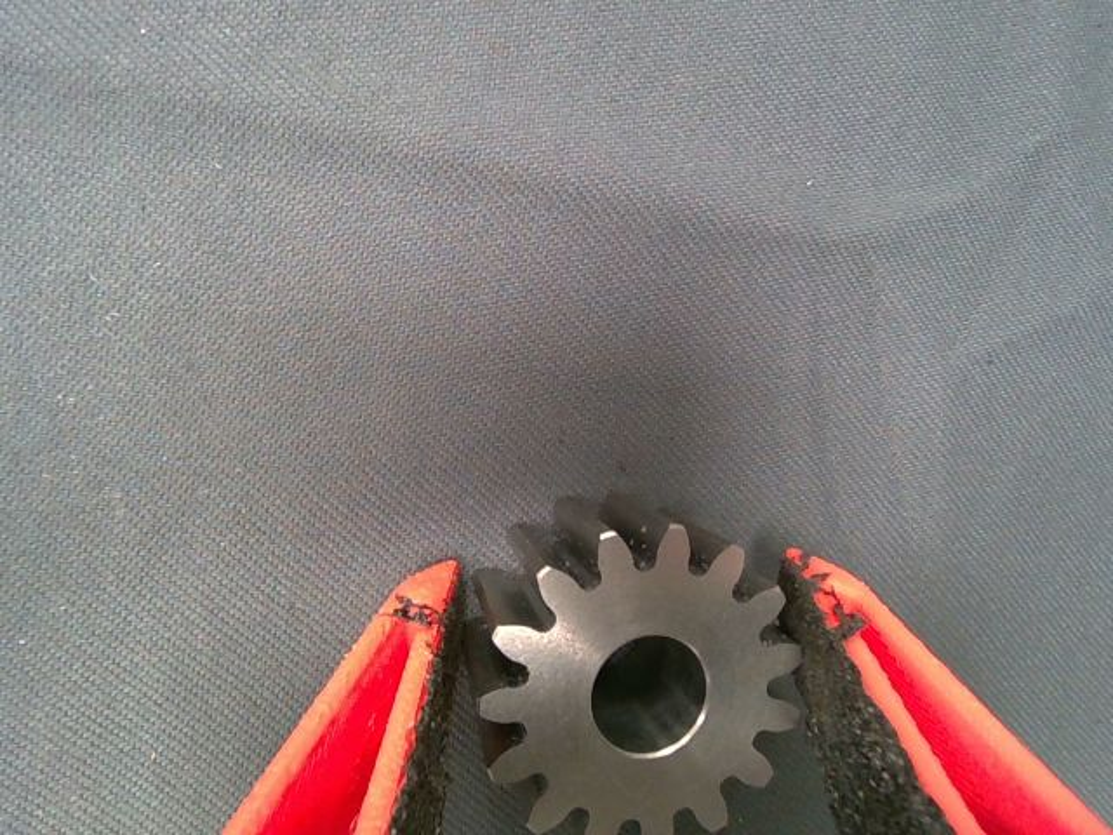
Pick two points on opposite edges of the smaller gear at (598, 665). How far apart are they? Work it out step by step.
Physical span ≈ 4.1 cm
Edge pixels: (470, 665), (795, 665)
Span in the image = 795 − 470 = 325 px
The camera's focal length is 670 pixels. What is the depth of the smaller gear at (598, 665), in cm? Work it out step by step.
Distance from the camera = focal length × physical span / span in the image = 670 × 4.1 / 325 = 8.5 cm
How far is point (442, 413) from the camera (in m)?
0.098
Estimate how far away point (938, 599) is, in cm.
11.7
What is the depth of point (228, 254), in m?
0.090
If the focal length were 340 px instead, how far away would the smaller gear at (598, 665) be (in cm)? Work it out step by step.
Distance from the camera = focal length × physical span / span in the image = 340 × 4.1 / 325 = 4.3 cm
